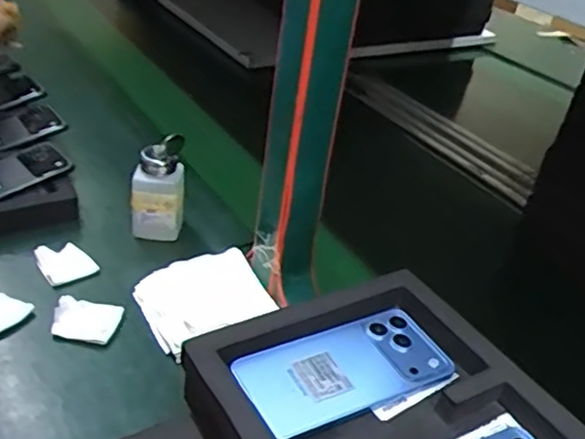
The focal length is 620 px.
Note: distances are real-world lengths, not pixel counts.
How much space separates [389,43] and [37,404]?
3.268 feet

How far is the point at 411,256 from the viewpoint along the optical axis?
0.908 metres

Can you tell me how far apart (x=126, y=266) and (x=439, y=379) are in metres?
0.334

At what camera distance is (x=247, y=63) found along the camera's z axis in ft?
3.838

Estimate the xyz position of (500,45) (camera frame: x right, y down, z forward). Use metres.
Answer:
(0.507, -0.426, 1.556)

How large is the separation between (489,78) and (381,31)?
1.659ft

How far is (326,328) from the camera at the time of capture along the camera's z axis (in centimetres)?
49.8

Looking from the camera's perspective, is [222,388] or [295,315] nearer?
[222,388]

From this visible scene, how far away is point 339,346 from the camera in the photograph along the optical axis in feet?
1.602

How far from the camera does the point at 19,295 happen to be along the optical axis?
58.0 cm

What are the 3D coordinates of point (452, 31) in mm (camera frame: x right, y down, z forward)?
(362, -425, 1433)

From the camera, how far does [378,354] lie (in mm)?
488

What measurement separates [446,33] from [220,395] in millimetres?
1207

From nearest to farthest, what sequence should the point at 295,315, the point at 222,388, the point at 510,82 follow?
the point at 222,388 → the point at 295,315 → the point at 510,82

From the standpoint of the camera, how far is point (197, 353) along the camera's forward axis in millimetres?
444

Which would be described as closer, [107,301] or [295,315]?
[295,315]

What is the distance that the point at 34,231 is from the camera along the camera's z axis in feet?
2.124

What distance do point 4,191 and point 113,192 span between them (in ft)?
0.405

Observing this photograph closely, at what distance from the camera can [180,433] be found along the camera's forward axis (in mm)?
451

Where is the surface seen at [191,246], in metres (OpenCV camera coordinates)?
(-0.106, 0.029, 0.651)

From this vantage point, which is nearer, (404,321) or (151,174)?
(404,321)

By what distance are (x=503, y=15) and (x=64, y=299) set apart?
1.347 meters

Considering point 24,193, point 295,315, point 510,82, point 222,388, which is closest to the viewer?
point 222,388
